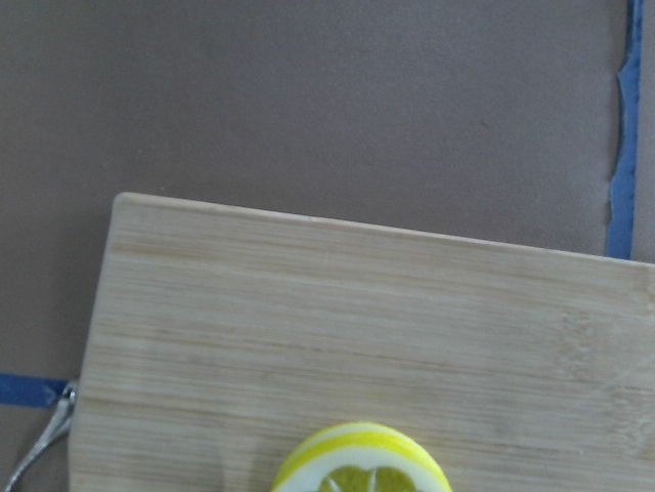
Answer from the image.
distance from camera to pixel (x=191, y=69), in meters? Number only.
0.178
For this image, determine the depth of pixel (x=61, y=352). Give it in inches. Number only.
6.4
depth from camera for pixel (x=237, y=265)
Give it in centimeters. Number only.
15.5
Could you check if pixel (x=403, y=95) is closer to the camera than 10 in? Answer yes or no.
yes
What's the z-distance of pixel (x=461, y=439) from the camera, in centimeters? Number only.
15.4
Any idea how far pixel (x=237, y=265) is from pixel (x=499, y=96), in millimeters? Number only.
120
